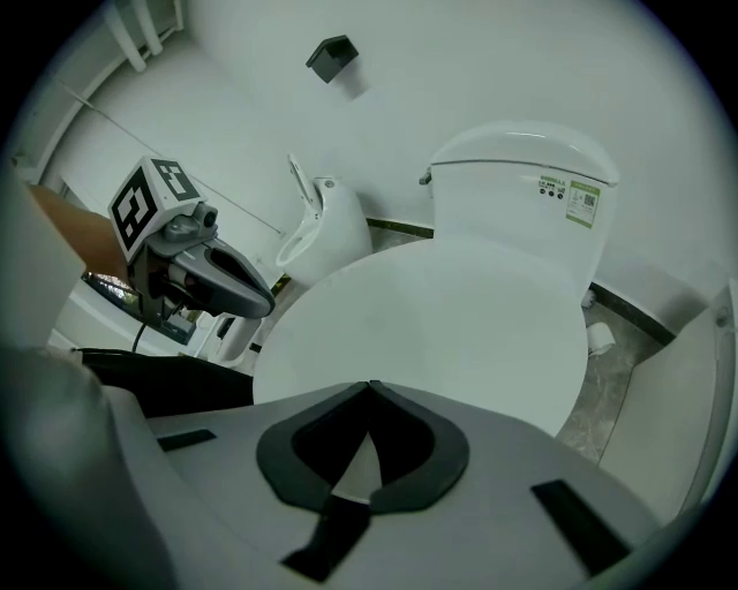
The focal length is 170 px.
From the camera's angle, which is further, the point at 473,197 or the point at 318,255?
the point at 318,255

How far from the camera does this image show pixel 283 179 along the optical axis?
125.0 cm

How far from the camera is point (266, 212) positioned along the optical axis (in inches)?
51.93

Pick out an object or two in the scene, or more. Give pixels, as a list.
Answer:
- small white roll (600, 338)
- tank (519, 174)
- lid (421, 323)

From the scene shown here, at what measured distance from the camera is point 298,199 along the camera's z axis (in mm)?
1413

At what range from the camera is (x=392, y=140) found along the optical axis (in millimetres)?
618

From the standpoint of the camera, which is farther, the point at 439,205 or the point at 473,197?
the point at 439,205

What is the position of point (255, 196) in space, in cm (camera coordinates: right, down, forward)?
(-97.4, -86.3, 119.8)

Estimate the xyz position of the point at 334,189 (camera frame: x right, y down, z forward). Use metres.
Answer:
(-0.188, -0.578, 0.829)

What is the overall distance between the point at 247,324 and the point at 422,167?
3.665 ft

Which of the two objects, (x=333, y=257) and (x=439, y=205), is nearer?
(x=439, y=205)

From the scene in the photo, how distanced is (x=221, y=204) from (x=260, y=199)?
0.32 metres

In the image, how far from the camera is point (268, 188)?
1.22m

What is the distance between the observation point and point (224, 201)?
1067mm

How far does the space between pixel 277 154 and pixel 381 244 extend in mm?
1188

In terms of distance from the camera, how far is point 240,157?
0.97 m

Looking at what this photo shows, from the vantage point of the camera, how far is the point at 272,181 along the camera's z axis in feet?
3.98

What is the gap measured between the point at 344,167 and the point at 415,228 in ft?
2.09
